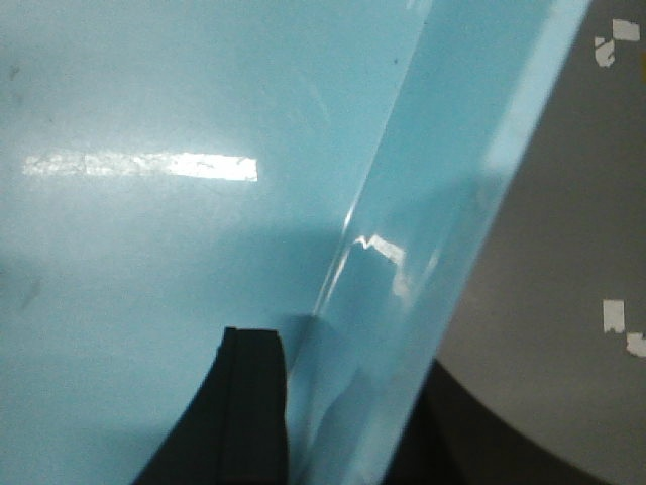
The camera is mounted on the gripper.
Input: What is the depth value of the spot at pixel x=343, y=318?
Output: Close to 4.9 in.
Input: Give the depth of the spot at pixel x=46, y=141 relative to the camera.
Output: Roughly 5.7 in.
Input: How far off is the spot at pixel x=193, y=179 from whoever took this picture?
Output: 5.9 in.
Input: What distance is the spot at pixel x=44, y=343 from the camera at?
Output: Depth: 5.9 in.
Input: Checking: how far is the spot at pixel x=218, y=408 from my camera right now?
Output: Looks like 3.2 in.
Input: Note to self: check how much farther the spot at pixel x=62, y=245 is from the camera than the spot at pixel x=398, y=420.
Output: 2.8 in, approximately.
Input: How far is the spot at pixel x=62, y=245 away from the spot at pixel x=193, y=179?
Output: My estimate is 1.7 in.
